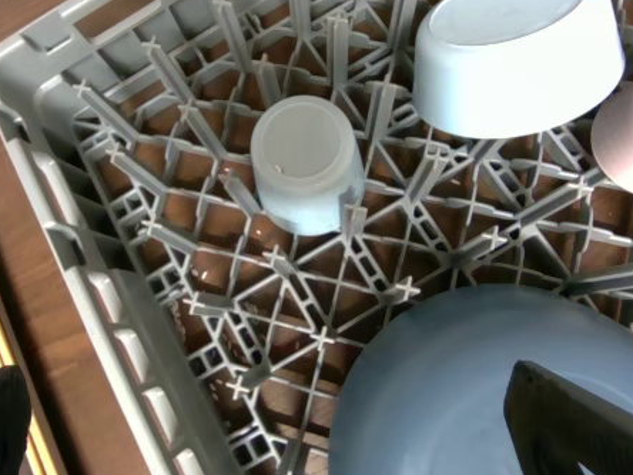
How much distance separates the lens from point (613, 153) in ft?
0.97

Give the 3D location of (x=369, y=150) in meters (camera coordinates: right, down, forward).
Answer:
(0.038, -0.064, 0.343)

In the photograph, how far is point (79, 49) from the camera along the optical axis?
31.6 cm

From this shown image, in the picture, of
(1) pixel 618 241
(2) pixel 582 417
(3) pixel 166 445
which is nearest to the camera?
(2) pixel 582 417

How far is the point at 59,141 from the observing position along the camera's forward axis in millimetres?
337

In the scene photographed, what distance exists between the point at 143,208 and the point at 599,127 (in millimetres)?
314

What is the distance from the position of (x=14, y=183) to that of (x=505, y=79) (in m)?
0.38

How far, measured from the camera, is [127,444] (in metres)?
0.33

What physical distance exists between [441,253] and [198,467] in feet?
0.68

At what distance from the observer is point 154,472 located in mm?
231

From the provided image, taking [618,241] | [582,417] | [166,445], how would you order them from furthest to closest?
[618,241] → [166,445] → [582,417]

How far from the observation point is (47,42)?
0.30 m

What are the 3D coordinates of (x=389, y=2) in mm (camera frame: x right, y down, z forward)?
(56, -184, 367)

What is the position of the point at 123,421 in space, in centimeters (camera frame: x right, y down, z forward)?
(-14.4, 13.7, 33.1)

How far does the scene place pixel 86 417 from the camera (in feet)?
1.09

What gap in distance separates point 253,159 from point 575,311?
0.19 meters

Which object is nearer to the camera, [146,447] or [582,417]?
[582,417]

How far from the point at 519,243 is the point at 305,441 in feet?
0.65

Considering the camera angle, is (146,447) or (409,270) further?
(409,270)

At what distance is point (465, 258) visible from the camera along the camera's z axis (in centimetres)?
32.1

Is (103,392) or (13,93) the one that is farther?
(103,392)

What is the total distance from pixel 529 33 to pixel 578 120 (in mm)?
125

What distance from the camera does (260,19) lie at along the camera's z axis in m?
0.38
